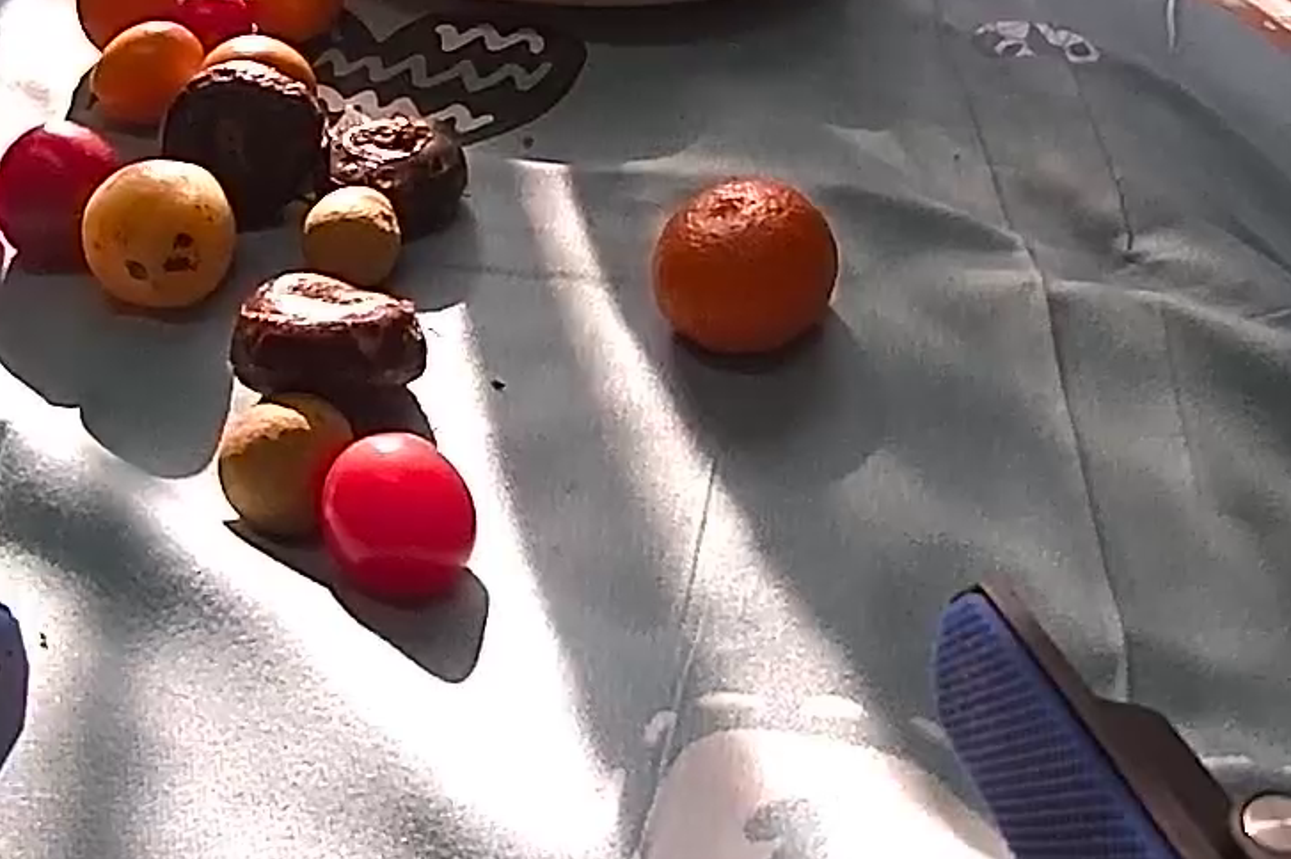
grip width for the orange at pixel (741, 268) - 4.5cm.
depth at the orange at pixel (741, 268) - 24.8cm.
nearer the camera, the small red fruit at pixel (50, 173) or the small yellow-brown fruit at pixel (277, 444) - The small yellow-brown fruit.
